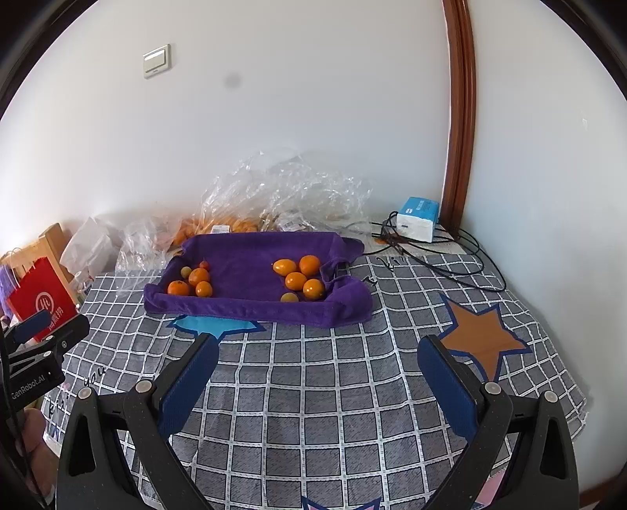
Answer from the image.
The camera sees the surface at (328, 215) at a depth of 57.7 centimeters.
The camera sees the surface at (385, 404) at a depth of 23.9 centimeters.
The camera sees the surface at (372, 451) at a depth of 19.8 centimeters.
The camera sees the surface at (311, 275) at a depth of 42.6 centimeters.
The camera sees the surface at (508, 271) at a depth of 43.2 centimeters.
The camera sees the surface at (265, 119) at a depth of 50.2 centimeters.
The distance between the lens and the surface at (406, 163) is 58.6 centimeters.
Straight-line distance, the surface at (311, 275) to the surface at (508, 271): 45.4 centimeters.
